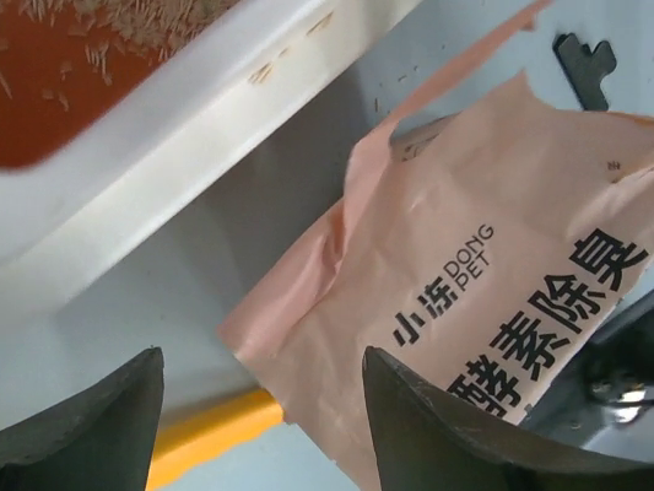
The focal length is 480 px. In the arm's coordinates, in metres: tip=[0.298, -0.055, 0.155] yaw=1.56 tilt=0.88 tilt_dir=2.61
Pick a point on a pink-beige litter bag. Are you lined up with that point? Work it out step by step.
Pink-beige litter bag: pixel (484, 238)
Spot straight below the gripper: (132, 297)
Error right in the picture ≈ 0.113 m
Error up in the picture ≈ 0.034 m
Picture right, in the arm's axes = (cos(yaw), sin(yaw)) = (cos(1.56), sin(1.56)) = (0.011, 1.000)
Picture up, in the arm's axes = (-sin(yaw), cos(yaw)) = (-1.000, 0.011)
Move = error right × picture right + error up × picture up = 0.113 × (0.011, 1.000) + 0.034 × (-1.000, 0.011) = (-0.033, 0.113) m
New position = tip + move = (0.298, -0.055) + (-0.033, 0.113) = (0.265, 0.058) m
Distance to move = √((-0.033)² + 0.113²) = 0.118 m
Lined up (within 0.02 m)? 0.118 ≥ 0.02, so no
